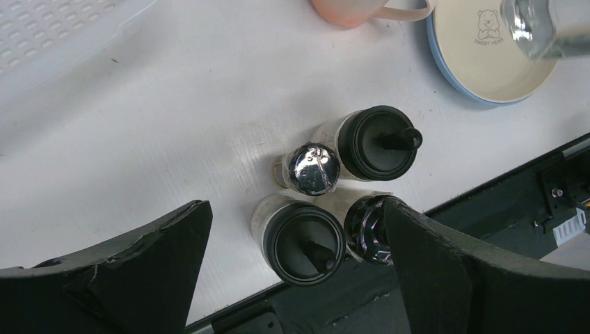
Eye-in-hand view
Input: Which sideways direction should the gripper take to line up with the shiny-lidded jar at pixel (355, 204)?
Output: Right
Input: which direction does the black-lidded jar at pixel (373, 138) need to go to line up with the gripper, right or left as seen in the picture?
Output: Left
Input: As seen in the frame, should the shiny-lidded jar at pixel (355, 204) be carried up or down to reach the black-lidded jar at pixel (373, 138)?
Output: Up
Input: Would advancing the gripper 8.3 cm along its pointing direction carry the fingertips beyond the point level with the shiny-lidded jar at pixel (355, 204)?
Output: Yes
